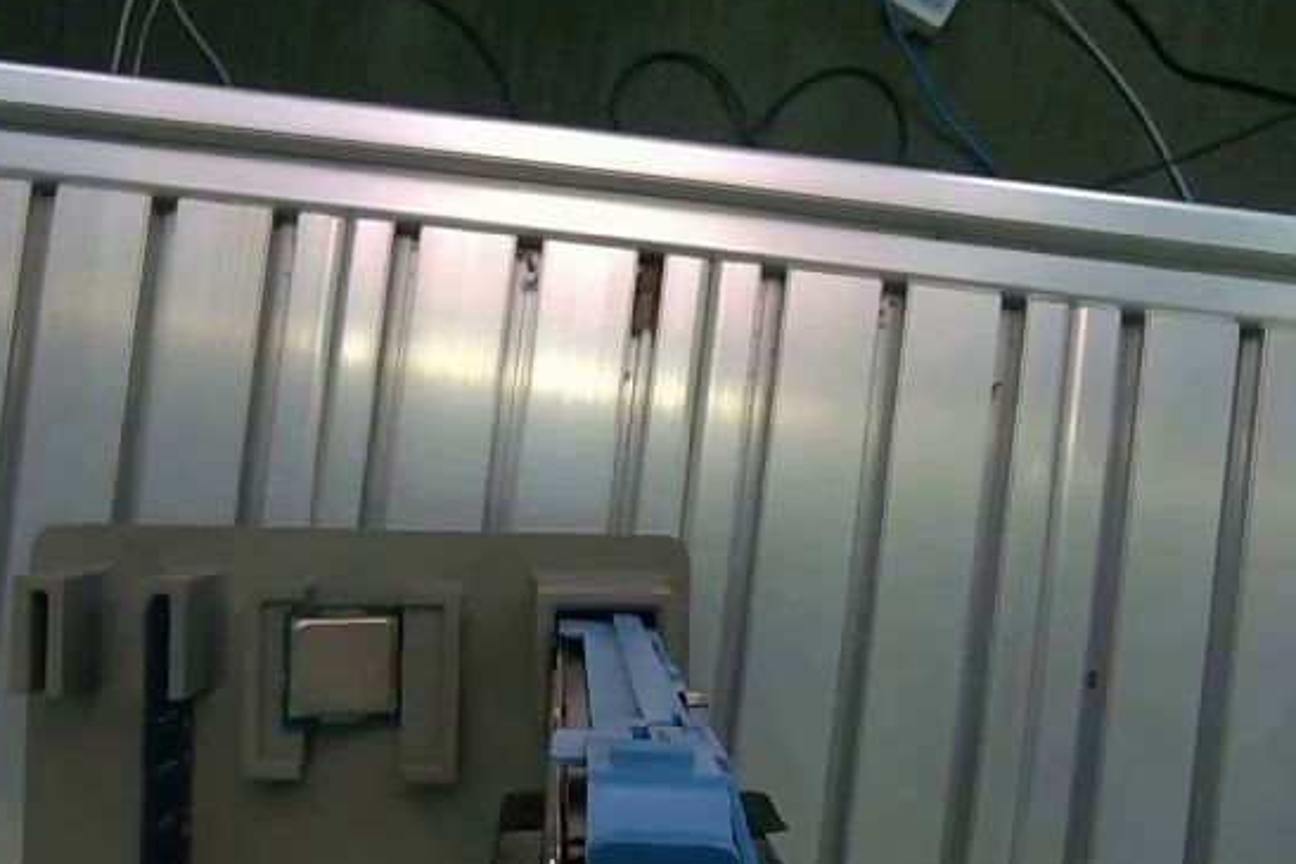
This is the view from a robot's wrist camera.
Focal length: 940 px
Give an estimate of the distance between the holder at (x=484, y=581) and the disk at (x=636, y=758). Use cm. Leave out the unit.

17.2

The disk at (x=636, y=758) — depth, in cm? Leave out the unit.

12.5

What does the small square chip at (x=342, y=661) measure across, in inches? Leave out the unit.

1.3

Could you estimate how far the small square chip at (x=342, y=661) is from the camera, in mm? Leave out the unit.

284

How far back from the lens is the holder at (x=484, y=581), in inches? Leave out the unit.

11.5

